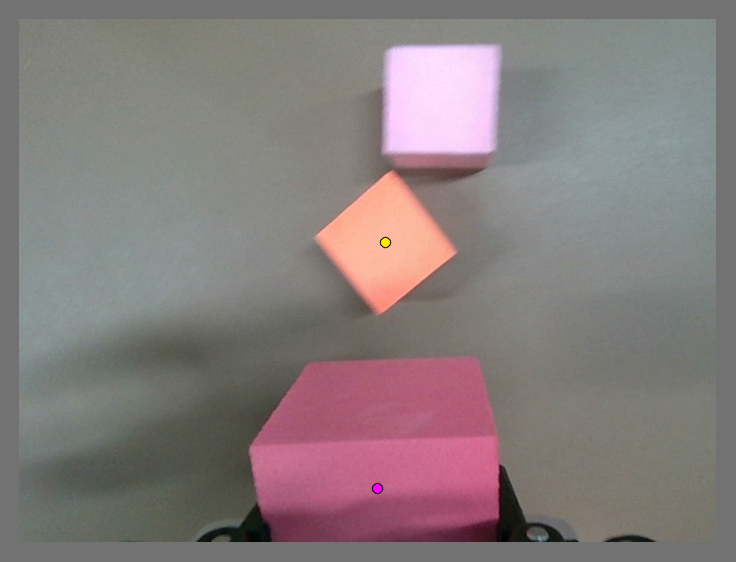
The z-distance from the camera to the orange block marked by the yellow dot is 11 inches.
